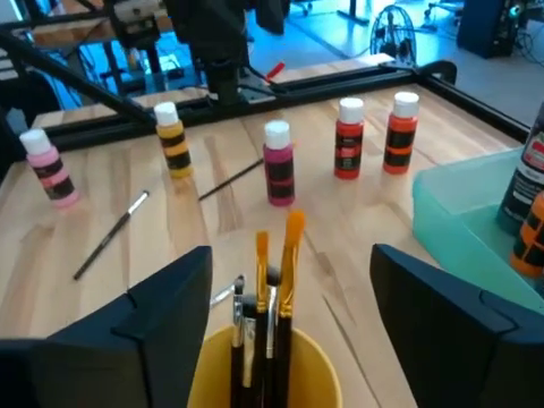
> If you measured straight from the spot at pixel 431,171 to the spot at pixel 388,31 with a ruler, what would you get?
Options: 511.2 cm | 112.3 cm | 1090.9 cm | 239.6 cm
239.6 cm
> Work out whether the spot at pixel 139,149 or the spot at pixel 388,31 is the more distant one.
Options: the spot at pixel 139,149 | the spot at pixel 388,31
the spot at pixel 388,31
> What's the spatial distance between the spot at pixel 491,160 and the spot at pixel 513,28?
Options: 735.7 cm | 335.1 cm | 152.6 cm
335.1 cm
> Camera-to-spot at pixel 513,28 range?
Options: 156.2 cm | 546.9 cm | 1023.4 cm | 292.3 cm
292.3 cm
> How far is the spot at pixel 431,171 from me, looking through this camera?
Options: 60.8 cm | 36.3 cm
36.3 cm
